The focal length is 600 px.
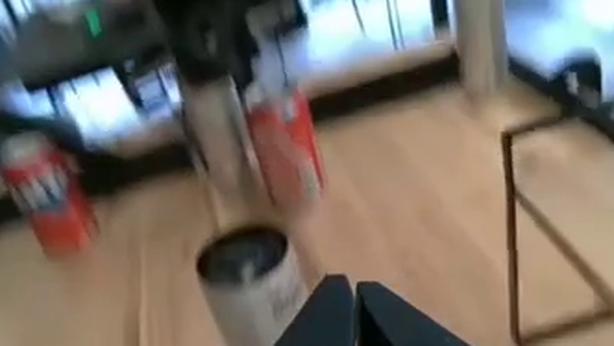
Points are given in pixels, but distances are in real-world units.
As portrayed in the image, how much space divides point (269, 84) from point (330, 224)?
0.502 feet

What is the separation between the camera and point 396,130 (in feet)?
2.42

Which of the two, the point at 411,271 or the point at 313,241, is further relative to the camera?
the point at 313,241

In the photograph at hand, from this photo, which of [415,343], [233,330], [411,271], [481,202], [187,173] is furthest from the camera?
[187,173]

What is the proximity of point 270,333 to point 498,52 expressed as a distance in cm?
50.7

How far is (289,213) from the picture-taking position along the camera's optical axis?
638 millimetres

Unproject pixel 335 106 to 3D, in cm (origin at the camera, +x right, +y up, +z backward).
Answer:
(3.8, 8.8, -80.3)

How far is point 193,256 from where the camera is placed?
612mm

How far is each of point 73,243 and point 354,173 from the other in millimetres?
322

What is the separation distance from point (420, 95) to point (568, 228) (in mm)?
513

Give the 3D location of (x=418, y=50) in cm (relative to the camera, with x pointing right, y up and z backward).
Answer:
(16.7, 18.1, -89.9)

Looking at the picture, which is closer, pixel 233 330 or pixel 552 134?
pixel 233 330

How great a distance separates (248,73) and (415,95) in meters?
0.30

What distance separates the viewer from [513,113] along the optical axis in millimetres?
707

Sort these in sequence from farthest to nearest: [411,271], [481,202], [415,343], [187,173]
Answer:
[187,173]
[481,202]
[411,271]
[415,343]

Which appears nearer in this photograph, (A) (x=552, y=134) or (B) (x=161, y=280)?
(B) (x=161, y=280)

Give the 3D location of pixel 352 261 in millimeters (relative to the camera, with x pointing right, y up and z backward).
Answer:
(42, -82, -552)

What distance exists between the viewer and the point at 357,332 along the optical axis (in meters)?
0.09

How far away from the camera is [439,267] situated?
0.52 m

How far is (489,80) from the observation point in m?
0.73

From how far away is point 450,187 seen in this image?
61.2cm

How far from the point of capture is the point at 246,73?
576mm

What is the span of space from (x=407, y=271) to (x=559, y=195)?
0.694ft
